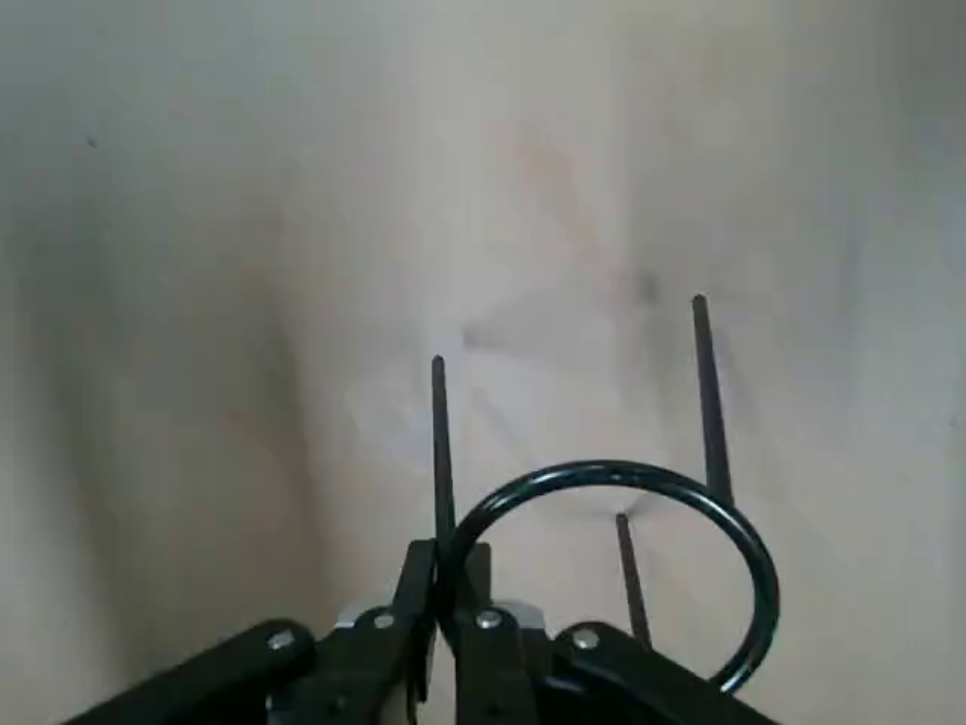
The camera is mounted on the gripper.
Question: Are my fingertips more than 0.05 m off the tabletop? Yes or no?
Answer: Yes.

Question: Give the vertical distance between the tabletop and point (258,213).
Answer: 0.000 m.

